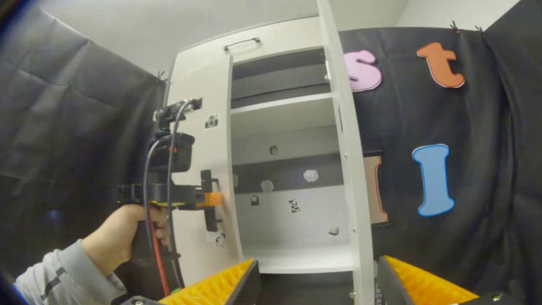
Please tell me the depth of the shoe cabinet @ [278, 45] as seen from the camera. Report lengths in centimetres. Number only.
60.4
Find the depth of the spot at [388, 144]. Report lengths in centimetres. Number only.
79.4
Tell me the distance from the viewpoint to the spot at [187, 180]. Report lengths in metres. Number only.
0.512
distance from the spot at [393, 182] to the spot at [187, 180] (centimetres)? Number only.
70.9
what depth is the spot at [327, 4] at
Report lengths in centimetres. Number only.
29.0
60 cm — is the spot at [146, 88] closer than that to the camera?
No
